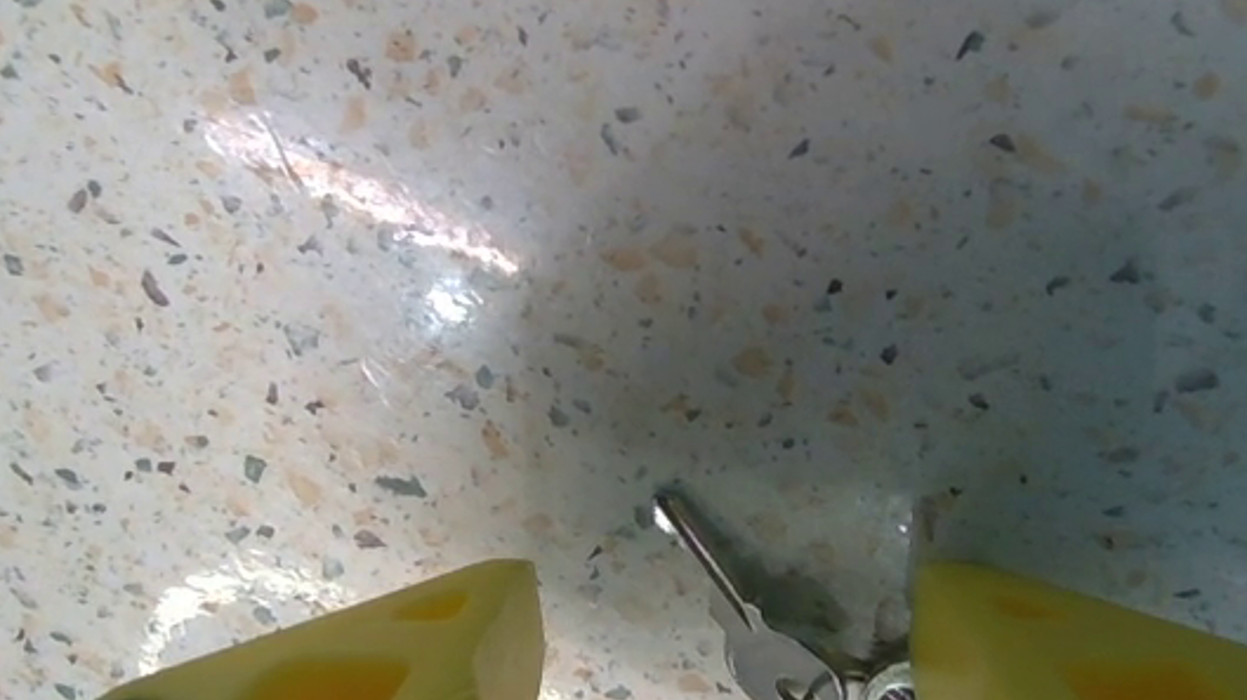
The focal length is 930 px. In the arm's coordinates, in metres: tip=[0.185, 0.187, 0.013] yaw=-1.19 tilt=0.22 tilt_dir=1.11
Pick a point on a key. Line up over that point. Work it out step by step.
Key: pixel (767, 656)
Going straight down, the gripper lands at: (732, 566)
Offset right in the picture: about 0.004 m
Offset up in the picture: about -0.011 m
Picture right, in the arm's axes = (cos(yaw), sin(yaw)) = (cos(-1.19), sin(-1.19)) = (0.372, -0.928)
Picture up, in the arm's axes = (-sin(yaw), cos(yaw)) = (0.928, 0.372)
Move = offset right * picture right + offset up * picture up = 0.004 * (0.372, -0.928) + (-0.011) * (0.928, 0.372) = (-0.009, -0.008) m
Target = tip + move = (0.185, 0.187) + (-0.009, -0.008) = (0.176, 0.179) m
Length of the move = sqrt((-0.009)^2 + (-0.008)^2) = 0.012 m
Lined up before moving (within 0.02 m)? 0.012 < 0.02, so yes
